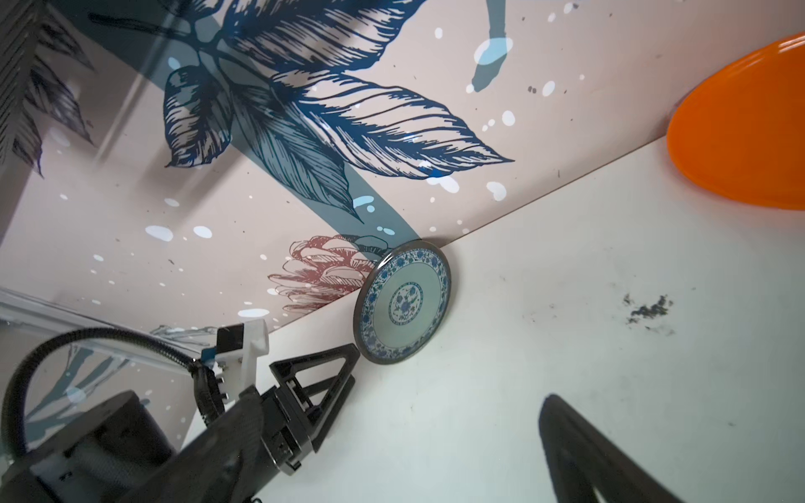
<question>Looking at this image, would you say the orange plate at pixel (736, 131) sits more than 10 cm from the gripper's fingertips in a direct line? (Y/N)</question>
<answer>Y</answer>
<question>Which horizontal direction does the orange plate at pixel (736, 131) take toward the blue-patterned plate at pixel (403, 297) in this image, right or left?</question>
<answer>Left</answer>
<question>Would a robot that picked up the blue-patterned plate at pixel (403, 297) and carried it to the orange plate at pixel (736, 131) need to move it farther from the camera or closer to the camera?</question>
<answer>Closer</answer>
